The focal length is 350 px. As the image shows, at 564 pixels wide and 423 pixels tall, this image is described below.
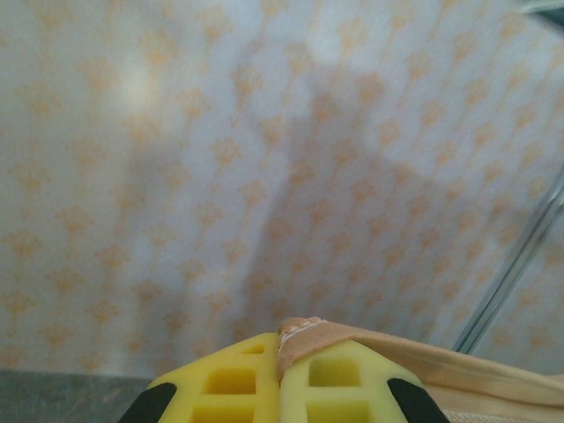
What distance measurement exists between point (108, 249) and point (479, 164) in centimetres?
76.5

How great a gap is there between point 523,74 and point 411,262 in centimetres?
44.2

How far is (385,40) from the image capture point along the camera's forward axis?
58.8cm

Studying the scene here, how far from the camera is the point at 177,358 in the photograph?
2.461 feet

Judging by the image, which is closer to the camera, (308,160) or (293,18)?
(293,18)

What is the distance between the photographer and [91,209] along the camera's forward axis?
58.5 centimetres

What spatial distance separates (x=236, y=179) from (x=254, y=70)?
186 mm

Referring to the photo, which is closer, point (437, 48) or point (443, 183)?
point (437, 48)

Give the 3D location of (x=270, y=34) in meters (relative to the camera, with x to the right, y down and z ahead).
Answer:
(-0.011, -0.280, 0.543)

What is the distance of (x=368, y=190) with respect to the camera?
70.1 cm

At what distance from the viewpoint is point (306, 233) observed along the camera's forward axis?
0.705m

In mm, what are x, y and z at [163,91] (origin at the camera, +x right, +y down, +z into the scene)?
(-179, -189, 539)

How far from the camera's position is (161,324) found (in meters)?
0.708

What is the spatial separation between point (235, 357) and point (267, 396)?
0.014 metres

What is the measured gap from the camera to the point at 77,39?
486 millimetres

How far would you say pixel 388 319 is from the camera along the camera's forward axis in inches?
33.86

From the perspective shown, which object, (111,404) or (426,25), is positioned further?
(111,404)
